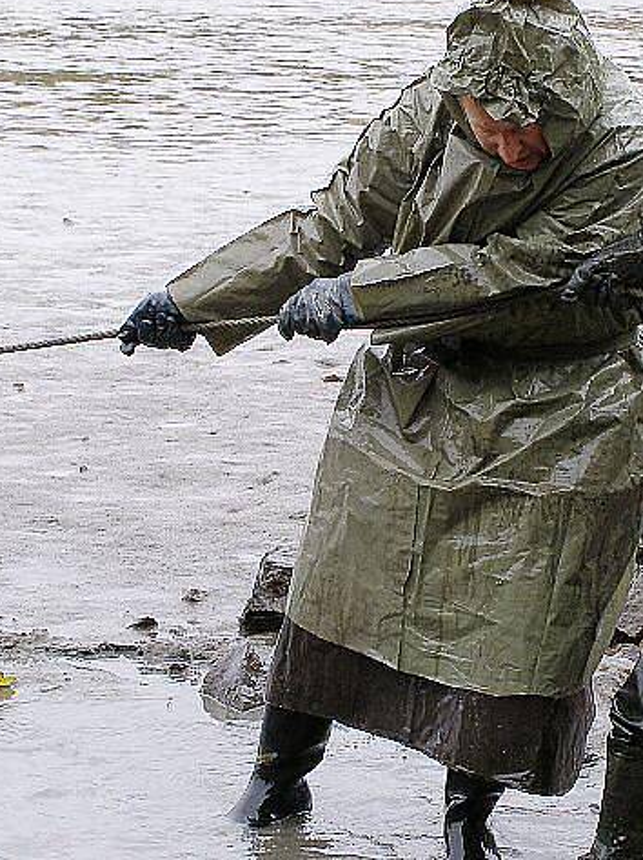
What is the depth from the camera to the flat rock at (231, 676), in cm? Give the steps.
Opposite edges: (239, 638), (239, 715)
Actual size across the line of sight ~ 19.5 cm
Size in pixels = 715 - 638 = 77 px
Focal length ~ 2080 px
Depth = focal length * actual size / size in pixels = 2080 * 19.5 / 77 = 526.8 cm
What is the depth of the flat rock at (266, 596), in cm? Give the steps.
Opposite edges: (283, 546), (253, 635)
Actual size across the line of sight ~ 24.8 cm
Size in pixels = sqrt((283 - 253)**2 + (635 - 546)**2) = 94 px
Depth = focal length * actual size / size in pixels = 2080 * 24.8 / 94 = 548.8 cm
